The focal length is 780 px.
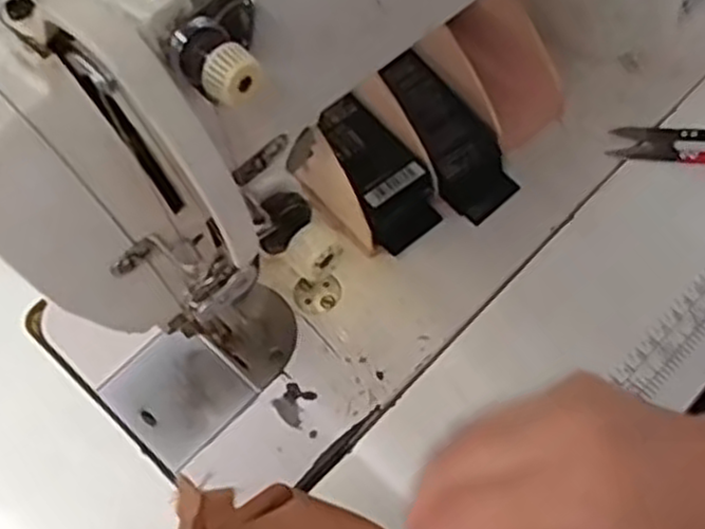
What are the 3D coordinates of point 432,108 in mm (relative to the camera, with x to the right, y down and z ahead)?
(45, -84, 429)

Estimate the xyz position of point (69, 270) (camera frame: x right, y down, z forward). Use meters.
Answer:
(-0.086, 0.003, 0.252)

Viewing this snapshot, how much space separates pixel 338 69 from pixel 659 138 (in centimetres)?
23.9

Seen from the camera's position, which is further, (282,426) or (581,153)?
(581,153)

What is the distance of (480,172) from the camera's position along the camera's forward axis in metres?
0.43

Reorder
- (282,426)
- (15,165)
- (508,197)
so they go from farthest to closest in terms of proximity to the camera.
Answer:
1. (508,197)
2. (282,426)
3. (15,165)

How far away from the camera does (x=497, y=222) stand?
0.43 m

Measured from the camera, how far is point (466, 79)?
1.372 ft

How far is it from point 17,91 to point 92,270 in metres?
0.06

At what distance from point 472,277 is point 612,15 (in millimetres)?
163

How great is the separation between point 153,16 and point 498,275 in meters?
0.24

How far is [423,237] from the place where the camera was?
428mm

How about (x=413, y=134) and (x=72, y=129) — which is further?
(x=413, y=134)

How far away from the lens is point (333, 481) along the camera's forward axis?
0.37 meters

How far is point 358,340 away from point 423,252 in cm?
6.1

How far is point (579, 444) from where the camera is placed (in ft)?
0.79

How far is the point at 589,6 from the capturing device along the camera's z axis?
0.43 metres

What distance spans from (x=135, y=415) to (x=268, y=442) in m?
0.07

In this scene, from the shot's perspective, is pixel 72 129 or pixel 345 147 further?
pixel 345 147

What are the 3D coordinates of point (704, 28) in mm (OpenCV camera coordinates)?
(203, -135, 440)

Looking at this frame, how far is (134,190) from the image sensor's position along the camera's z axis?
24.4 centimetres

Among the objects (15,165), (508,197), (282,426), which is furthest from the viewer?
(508,197)

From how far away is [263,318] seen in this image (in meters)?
0.42
